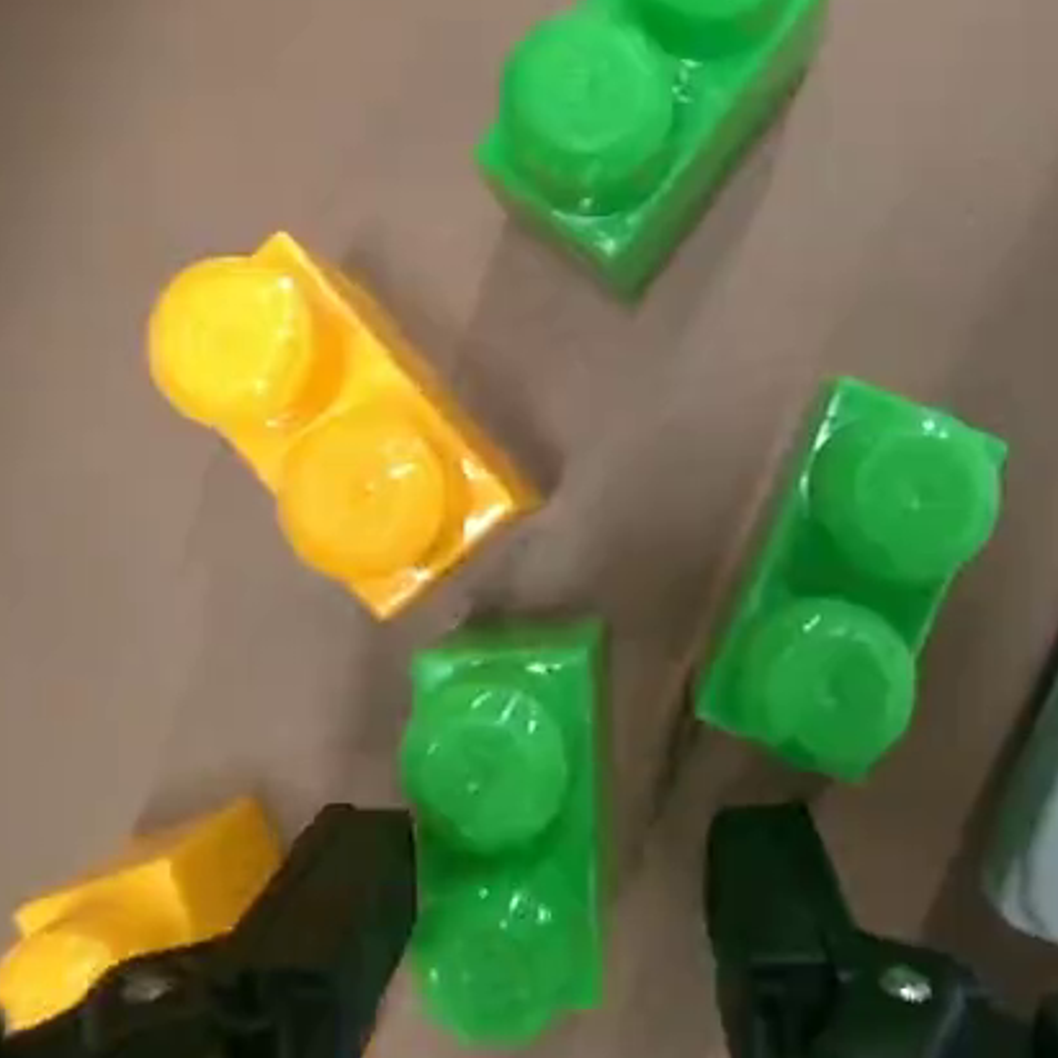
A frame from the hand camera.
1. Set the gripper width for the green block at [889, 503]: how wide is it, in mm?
29 millimetres
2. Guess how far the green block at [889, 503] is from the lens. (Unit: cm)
14.6 centimetres
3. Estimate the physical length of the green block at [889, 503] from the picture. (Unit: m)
0.056 metres
